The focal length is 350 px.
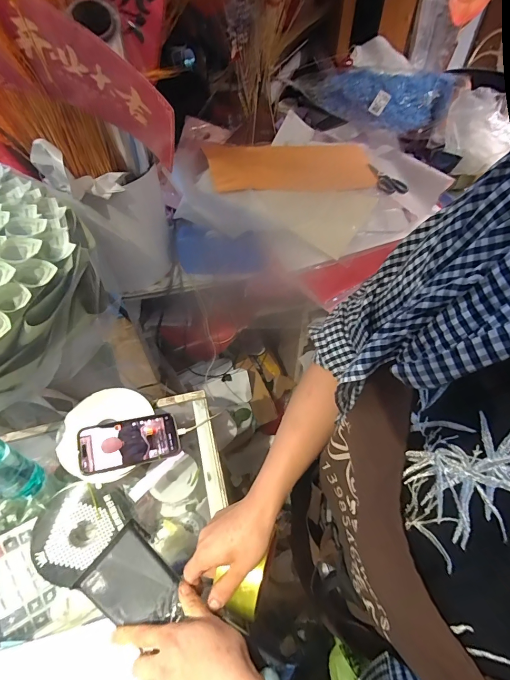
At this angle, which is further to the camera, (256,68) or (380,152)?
(380,152)

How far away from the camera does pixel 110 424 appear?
55.9cm

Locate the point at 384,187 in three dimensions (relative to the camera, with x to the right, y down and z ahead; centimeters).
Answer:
(38.8, -45.5, 104.7)

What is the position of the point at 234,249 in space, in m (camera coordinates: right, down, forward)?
(-0.052, -0.231, 0.896)

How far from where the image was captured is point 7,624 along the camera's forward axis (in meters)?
0.513

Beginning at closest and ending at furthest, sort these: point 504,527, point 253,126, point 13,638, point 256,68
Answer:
point 504,527
point 13,638
point 256,68
point 253,126

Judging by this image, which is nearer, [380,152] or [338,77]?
[338,77]

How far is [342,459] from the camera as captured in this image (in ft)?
1.131

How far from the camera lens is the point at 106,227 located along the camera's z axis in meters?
0.725

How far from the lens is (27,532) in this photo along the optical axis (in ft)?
1.809

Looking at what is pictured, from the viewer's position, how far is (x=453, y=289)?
0.224m

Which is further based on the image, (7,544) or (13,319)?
(7,544)

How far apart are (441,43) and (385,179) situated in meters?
0.800

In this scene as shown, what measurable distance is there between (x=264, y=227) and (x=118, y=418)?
59.2cm

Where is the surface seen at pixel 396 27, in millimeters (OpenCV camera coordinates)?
(504, -1110, 1242)

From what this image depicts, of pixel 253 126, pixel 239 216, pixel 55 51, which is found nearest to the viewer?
pixel 55 51

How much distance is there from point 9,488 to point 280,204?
33.83 inches

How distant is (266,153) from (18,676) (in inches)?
49.74

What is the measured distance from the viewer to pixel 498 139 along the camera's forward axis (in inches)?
38.48

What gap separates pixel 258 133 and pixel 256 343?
731 millimetres

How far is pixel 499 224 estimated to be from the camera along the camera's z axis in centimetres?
21.3

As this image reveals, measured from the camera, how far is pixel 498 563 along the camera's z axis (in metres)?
0.185

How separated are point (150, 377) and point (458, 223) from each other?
150.8cm
